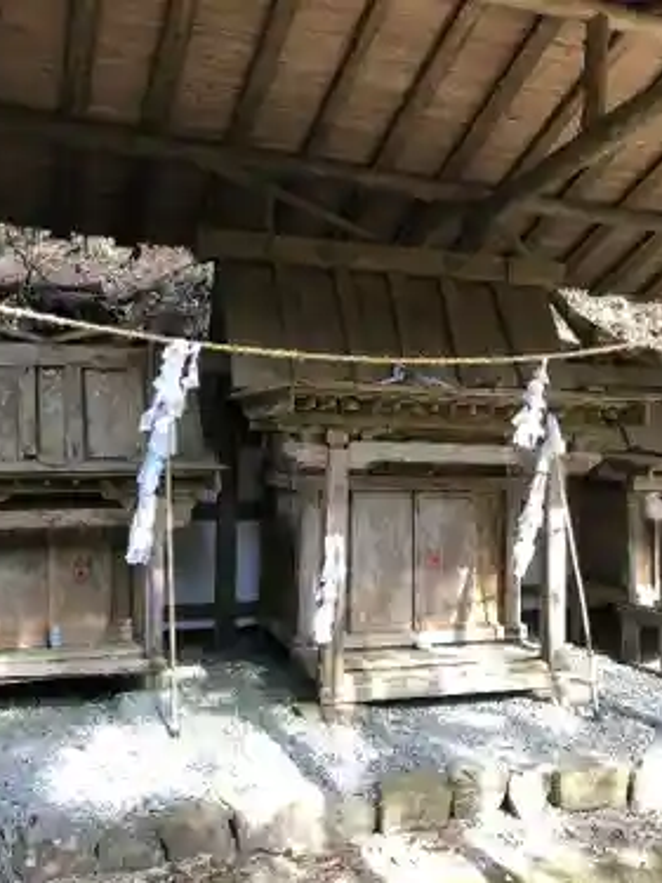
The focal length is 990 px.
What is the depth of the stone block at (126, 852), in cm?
523.8
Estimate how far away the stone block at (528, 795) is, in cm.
616.0
